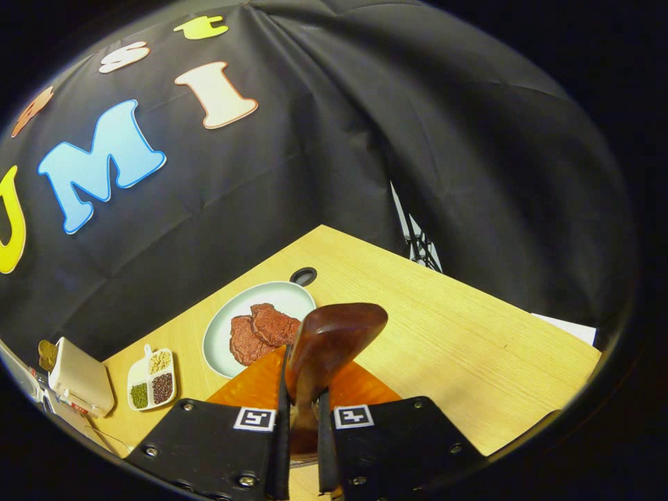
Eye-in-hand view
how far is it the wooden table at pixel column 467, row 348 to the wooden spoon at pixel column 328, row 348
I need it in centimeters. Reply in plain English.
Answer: Around 22 cm, point to point.
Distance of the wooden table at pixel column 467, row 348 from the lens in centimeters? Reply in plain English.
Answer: Looks like 20 cm.
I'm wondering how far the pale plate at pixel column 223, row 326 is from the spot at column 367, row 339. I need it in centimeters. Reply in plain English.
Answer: Approximately 35 cm.
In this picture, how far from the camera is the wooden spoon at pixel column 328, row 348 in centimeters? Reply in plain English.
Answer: That's 7 cm.
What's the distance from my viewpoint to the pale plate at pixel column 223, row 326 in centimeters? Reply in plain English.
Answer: 33 cm or so.
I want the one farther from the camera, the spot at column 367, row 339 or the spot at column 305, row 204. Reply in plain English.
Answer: The spot at column 305, row 204 is further away.
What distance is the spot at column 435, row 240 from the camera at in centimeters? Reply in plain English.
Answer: Roughly 67 cm from the viewpoint.
